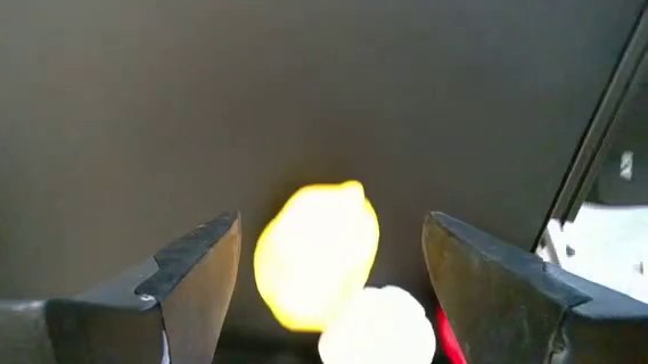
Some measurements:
Which of the white garlic bulb or the yellow lemon survives longer if the picture is cropped downward from its top?
the white garlic bulb
Once the picture is rotated 180 degrees, which would have the smaller top-origin y pixel value, the yellow lemon or the white garlic bulb?
the white garlic bulb
